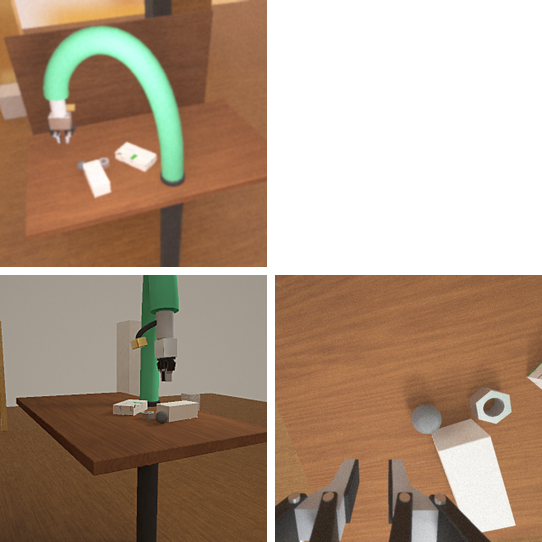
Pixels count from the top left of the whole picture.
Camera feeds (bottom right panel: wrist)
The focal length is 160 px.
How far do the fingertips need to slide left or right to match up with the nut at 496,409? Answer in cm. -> Maybe 14.8 cm right.
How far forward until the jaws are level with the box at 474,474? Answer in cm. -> Around 7.7 cm forward.
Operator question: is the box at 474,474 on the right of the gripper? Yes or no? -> yes
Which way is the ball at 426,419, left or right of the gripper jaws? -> It's right for the ball at 426,419.
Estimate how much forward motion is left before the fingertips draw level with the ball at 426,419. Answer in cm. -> Close to 9.1 cm.
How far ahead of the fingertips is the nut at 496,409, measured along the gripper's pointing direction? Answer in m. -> The nut at 496,409: 0.112 m.
